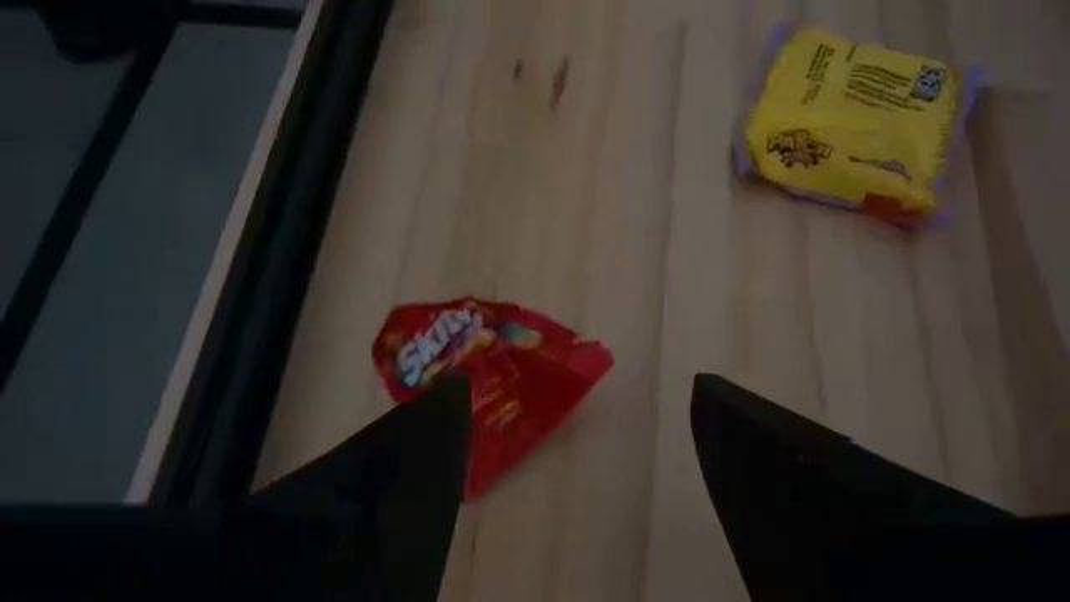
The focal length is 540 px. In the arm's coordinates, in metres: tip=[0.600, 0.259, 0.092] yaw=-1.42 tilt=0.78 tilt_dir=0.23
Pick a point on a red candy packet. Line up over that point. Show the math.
Red candy packet: at (532, 368)
Where the gripper would land: (589, 456)
Offset right in the image: about -0.016 m
Offset up in the image: about 0.024 m
Image right, in the arm's axes = (cos(yaw), sin(yaw)) = (cos(-1.42), sin(-1.42)) = (0.150, -0.989)
Image up, in the arm's axes = (-sin(yaw), cos(yaw)) = (0.989, 0.150)
Move = offset right * image right + offset up * image up = -0.016 * (0.150, -0.989) + 0.024 * (0.989, 0.150) = (0.021, 0.019) m
Target = tip + move = (0.600, 0.259) + (0.021, 0.019) = (0.621, 0.278) m
Length of the move = sqrt(0.021^2 + 0.019^2) = 0.028 m
Lined up before the move (within 0.02 m)? 0.028 >= 0.02, so no
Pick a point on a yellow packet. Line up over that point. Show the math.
Yellow packet: at (848, 132)
Where the gripper would land: (589, 456)
Offset right in the image: about 0.100 m
Offset up in the image: about 0.111 m
Image right, in the arm's axes = (cos(yaw), sin(yaw)) = (cos(-1.42), sin(-1.42)) = (0.150, -0.989)
Image up, in the arm's axes = (-sin(yaw), cos(yaw)) = (0.989, 0.150)
Move = offset right * image right + offset up * image up = 0.100 * (0.150, -0.989) + 0.111 * (0.989, 0.150) = (0.125, -0.082) m
Target = tip + move = (0.600, 0.259) + (0.125, -0.082) = (0.725, 0.177) m
Length of the move = sqrt(0.125^2 + (-0.082)^2) = 0.149 m
Lined up before the move (within 0.02 m)? 0.149 >= 0.02, so no
